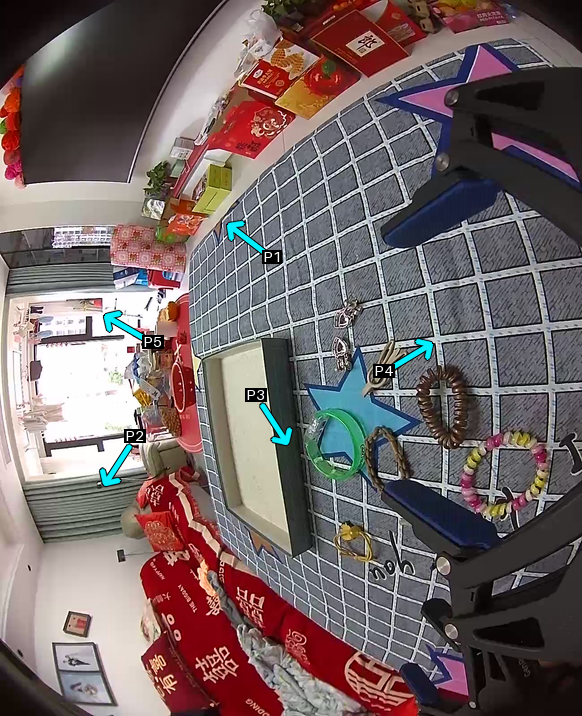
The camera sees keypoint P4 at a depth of twenty centimetres.
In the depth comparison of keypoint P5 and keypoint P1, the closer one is keypoint P1.
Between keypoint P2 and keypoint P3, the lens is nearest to keypoint P3.
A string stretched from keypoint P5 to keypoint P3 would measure five hundred four centimetres.
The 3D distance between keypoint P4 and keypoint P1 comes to forty centimetres.
